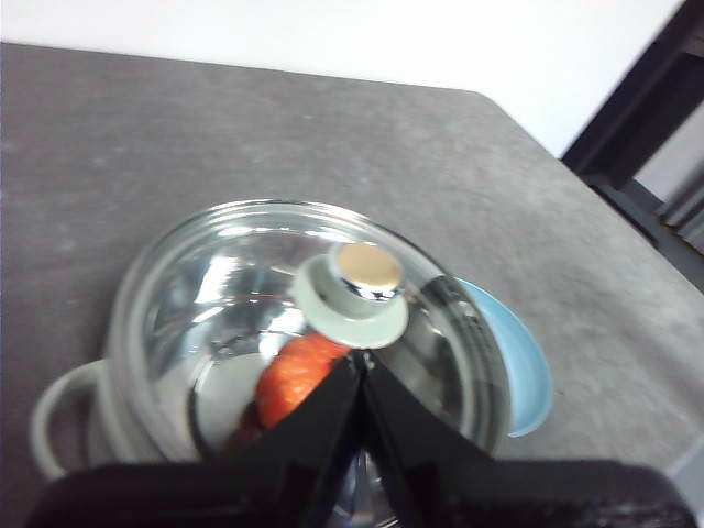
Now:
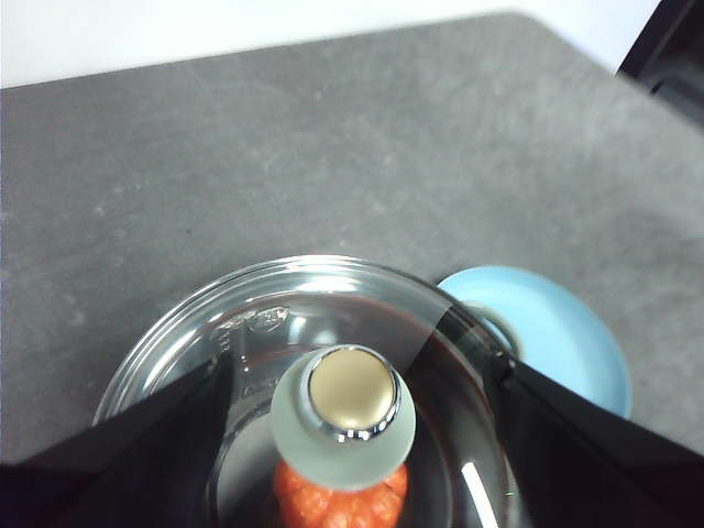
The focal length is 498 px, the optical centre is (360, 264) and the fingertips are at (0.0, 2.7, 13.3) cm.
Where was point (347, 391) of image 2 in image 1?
[363, 267]
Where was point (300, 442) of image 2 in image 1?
[319, 309]
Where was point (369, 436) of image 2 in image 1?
[375, 298]
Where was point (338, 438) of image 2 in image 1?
[352, 292]
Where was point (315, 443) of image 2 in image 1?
[330, 310]
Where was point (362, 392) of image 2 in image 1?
[374, 270]
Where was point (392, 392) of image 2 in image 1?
[396, 276]
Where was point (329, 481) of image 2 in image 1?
[337, 335]
